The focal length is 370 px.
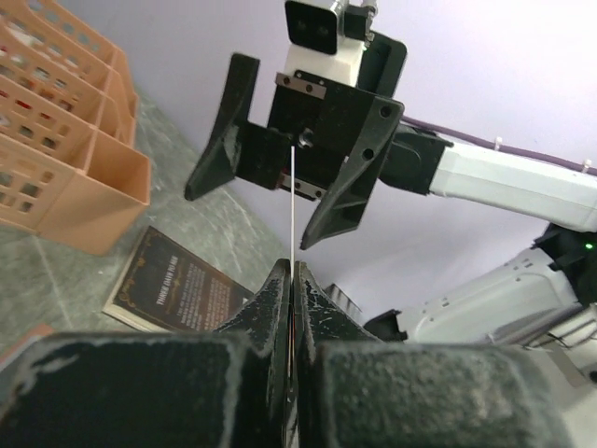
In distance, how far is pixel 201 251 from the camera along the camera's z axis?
52.5 centimetres

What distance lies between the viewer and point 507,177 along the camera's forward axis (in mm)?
359

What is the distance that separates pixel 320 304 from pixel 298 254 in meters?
0.693

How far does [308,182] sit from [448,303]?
0.869ft

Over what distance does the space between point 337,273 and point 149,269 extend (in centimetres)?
46.4

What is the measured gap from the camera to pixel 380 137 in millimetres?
255

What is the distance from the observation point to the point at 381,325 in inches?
19.55

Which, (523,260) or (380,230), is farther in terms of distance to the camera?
(380,230)

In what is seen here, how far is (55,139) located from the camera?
14.69 inches

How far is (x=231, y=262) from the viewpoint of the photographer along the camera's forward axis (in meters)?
0.567

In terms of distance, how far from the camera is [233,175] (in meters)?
0.310

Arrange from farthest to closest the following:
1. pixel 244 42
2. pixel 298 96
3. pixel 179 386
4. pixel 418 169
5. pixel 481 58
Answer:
pixel 244 42 > pixel 481 58 > pixel 418 169 > pixel 298 96 > pixel 179 386

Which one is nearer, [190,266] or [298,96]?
[298,96]

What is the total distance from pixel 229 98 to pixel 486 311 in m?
0.366

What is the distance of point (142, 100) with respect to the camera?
68.9 centimetres

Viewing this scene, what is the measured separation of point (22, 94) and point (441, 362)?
42.5cm

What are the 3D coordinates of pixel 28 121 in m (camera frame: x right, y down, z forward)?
(-0.263, -0.102, 0.353)

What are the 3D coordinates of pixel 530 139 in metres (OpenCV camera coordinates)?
(0.409, -0.153, 0.635)

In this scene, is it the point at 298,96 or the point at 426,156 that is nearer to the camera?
the point at 298,96

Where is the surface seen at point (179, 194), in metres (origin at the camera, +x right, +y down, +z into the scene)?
(-0.187, -0.050, 0.579)

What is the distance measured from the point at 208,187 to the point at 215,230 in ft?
1.076

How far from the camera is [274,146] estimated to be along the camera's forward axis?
0.995ft

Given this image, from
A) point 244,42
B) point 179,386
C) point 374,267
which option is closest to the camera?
point 179,386
